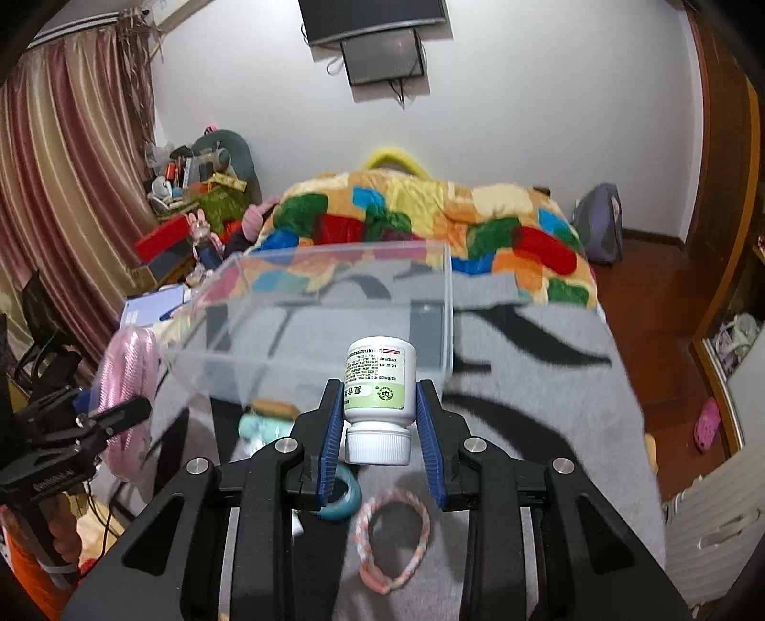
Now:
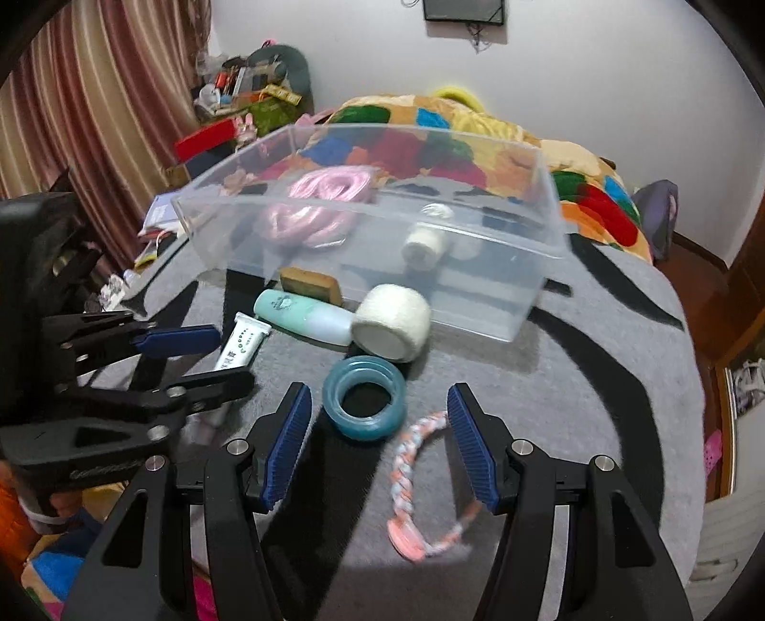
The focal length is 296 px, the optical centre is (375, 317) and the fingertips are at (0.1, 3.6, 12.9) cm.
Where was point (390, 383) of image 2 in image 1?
[346, 477]
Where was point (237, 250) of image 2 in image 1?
[213, 378]
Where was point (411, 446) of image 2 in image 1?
[365, 519]
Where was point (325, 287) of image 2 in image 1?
[287, 411]
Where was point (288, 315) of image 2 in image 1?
[264, 436]
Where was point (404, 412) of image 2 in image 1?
[358, 497]
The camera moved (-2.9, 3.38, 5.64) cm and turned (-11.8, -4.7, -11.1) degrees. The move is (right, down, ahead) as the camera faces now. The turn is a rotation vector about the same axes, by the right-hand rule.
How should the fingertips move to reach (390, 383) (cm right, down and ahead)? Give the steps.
Match in image 1: (346, 477)
Lens distortion: too large to triangulate
Depth by eye ≈ 13.8 cm
Right of the camera = (x − centre x) × depth ÷ focal length = (390 − 375) × 13.8 ÷ 296 = 0.7 cm
Down from the camera = (y − centre y) × depth ÷ focal length = (383 − 317) × 13.8 ÷ 296 = 3.1 cm
Offset = (right, down, depth) − fingertips = (0.7, 3.1, 13.8) − (0.1, 3.6, 12.9) = (0.6, -0.5, 0.9) cm
Would the fingertips close on that exact spot? maybe
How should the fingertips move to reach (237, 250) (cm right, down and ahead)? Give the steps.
Match in image 1: (213, 378)
Lens distortion: too large to triangulate
Depth by eye ≈ 19.7 cm
Right of the camera ≈ -10.2 cm
Down from the camera ≈ -4.9 cm
Offset = (right, down, depth) − fingertips = (-10.2, -4.9, 19.7) − (0.1, 3.6, 12.9) = (-10.3, -8.5, 6.8) cm
Would the fingertips close on that exact spot? no
